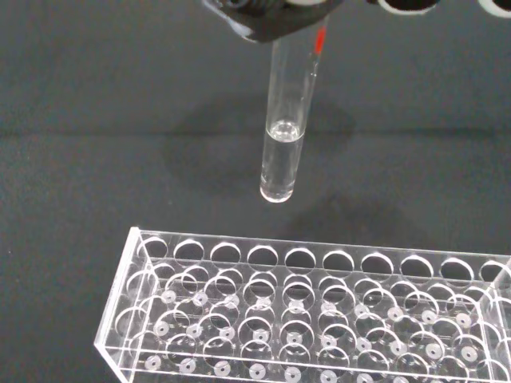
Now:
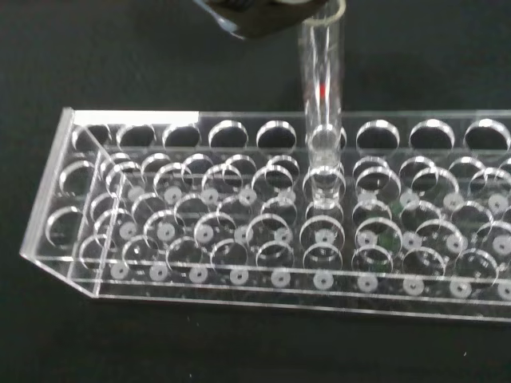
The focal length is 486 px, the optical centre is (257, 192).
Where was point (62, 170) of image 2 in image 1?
[129, 277]
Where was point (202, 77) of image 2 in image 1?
[222, 205]
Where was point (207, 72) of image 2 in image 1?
[227, 201]
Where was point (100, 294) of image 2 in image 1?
out of view
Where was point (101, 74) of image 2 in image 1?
[139, 197]
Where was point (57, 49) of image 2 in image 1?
[102, 173]
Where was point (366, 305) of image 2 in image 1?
out of view
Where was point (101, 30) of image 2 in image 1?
[139, 161]
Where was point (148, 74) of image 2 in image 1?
[177, 199]
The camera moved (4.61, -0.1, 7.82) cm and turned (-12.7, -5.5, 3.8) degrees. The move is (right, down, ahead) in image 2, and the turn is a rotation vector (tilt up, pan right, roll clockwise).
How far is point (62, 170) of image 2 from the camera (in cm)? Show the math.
Same point in image 1: (129, 277)
Lens distortion: small
Corrected for the turn = (129, 277) rotated by (12.7, 5.5, -3.8) degrees = (182, 174)
Disparity in x = 182 - 62 = 120 px
Pixels from centre = 182 - 257 = -75 px
Depth = (focal length * move right - pixels from centre * move ahead) / disparity = (486 * 4.61 - (-75) * 7.82) / 120 = (2240.46 - (-586.5)) / 120 = 2826.96 / 120 = 23.6 cm
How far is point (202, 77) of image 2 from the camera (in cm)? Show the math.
Same point in image 1: (222, 205)
Lens distortion: small
Corrected for the turn = (222, 205) rotated by (12.7, 5.5, -3.8) degrees = (266, 97)
Disparity in x = 266 - 202 = 64 px
Pixels from centre = 266 - 257 = 9 px
Depth = (focal length * move right - pixels from centre * move ahead) / disparity = (486 * 4.61 - 9 * 7.82) / 64 = (2240.46 - 70.38) / 64 = 2170.08 / 64 = 33.9 cm
